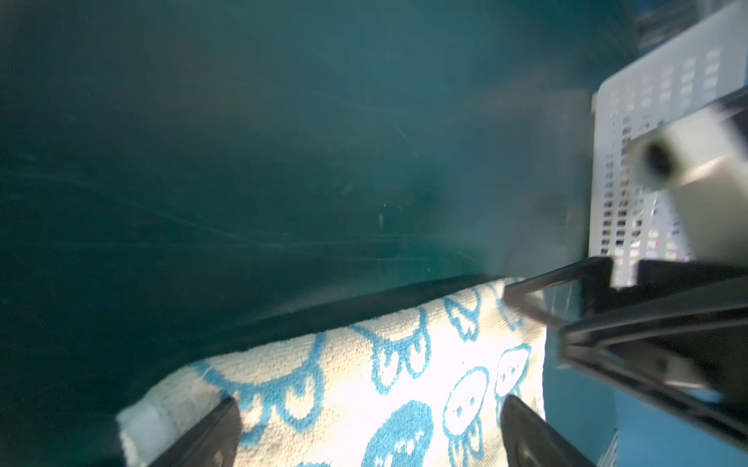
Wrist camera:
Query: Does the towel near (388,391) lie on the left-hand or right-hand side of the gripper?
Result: From what I can see, right.
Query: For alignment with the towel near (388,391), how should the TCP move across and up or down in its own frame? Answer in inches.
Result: Go 0.4 inches to the right and 1.4 inches down.
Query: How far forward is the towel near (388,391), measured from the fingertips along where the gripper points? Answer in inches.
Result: The towel near (388,391): 1.0 inches.
